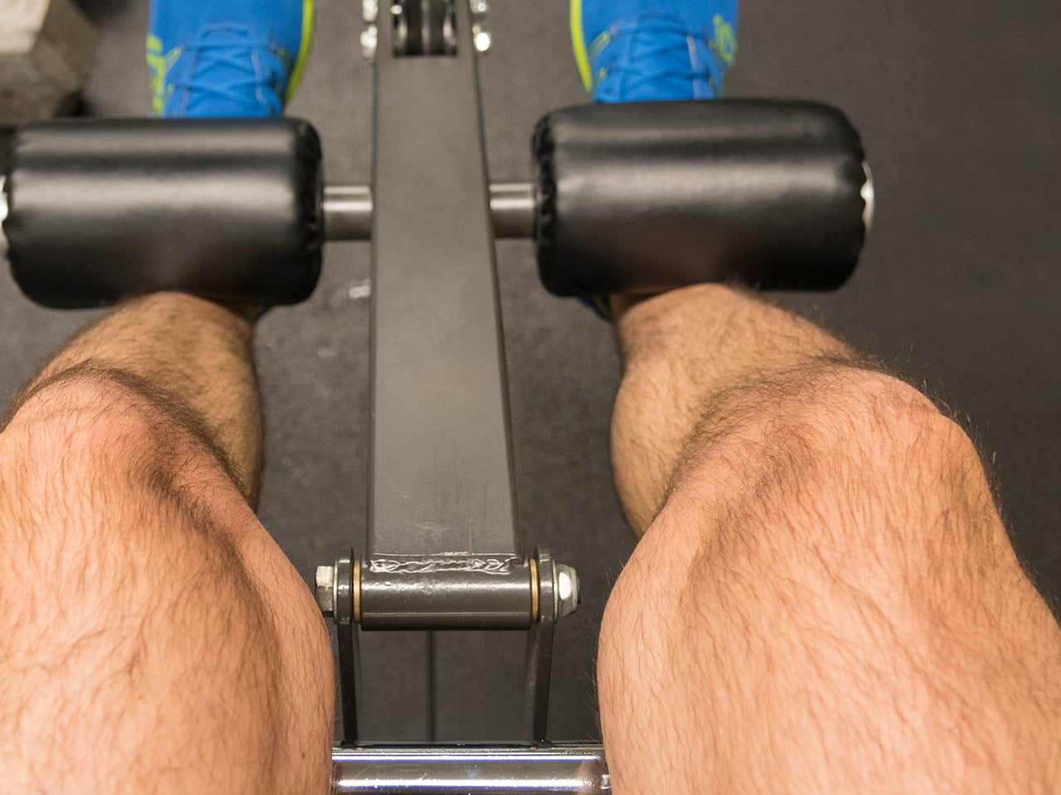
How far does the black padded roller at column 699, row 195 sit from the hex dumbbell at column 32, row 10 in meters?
0.57 meters
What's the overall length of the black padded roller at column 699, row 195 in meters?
0.17 meters
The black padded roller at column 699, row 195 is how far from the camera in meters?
0.73 meters
